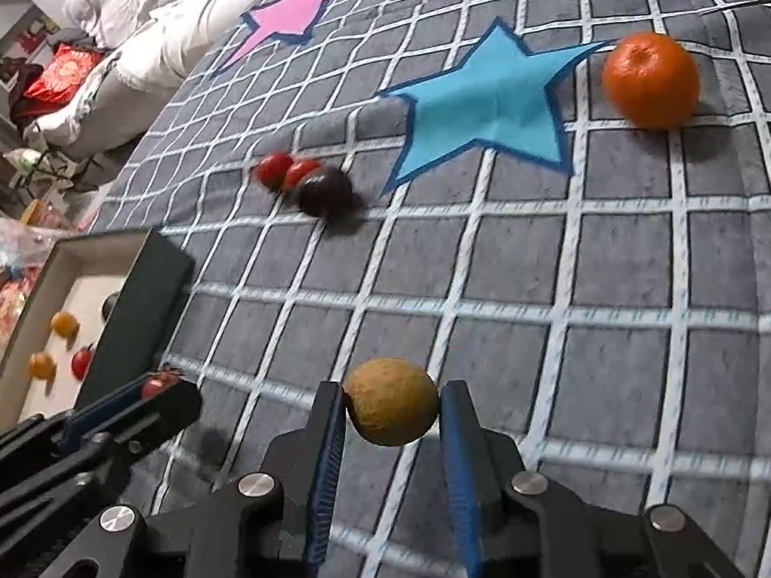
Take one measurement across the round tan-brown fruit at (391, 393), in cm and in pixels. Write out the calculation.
True size ≈ 2.4 cm
Edge pixels: (384, 357), (401, 446)
Apparent size = sqrt((401 - 384)^2 + (446 - 357)^2) = 91 px
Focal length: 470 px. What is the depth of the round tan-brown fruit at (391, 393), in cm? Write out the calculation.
Distance from the camera = focal length * true size / apparent size = 470 * 2.4 / 91 = 12.4 cm
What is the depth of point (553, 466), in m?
0.120
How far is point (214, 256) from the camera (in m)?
0.253
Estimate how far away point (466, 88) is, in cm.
20.7
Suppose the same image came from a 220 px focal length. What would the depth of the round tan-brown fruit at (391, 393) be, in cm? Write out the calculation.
Distance from the camera = focal length * true size / apparent size = 220 * 2.4 / 91 = 5.8 cm
